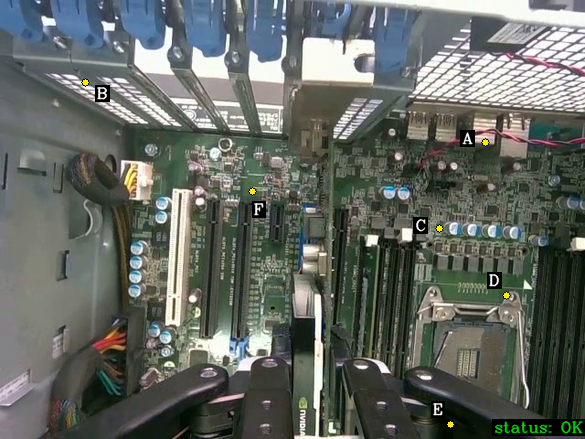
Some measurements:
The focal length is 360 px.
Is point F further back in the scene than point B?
yep
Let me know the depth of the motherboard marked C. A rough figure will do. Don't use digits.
twenty-four centimetres
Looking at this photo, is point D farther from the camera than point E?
yep
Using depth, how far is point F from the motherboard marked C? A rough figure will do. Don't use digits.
thirteen centimetres
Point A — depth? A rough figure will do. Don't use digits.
twenty-one centimetres
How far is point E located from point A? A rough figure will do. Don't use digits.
seventeen centimetres
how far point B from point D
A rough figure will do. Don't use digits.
twenty-seven centimetres
